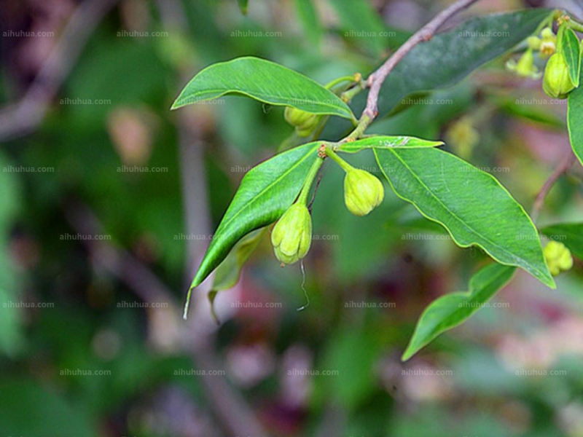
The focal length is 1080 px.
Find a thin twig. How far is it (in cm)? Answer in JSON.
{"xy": [552, 182], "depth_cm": 37.7}
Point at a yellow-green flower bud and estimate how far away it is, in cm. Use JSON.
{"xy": [292, 234], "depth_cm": 32.6}
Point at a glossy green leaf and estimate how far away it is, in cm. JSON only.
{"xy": [457, 54], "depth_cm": 39.7}
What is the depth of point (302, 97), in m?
0.335
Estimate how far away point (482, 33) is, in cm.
40.1
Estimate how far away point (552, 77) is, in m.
0.332
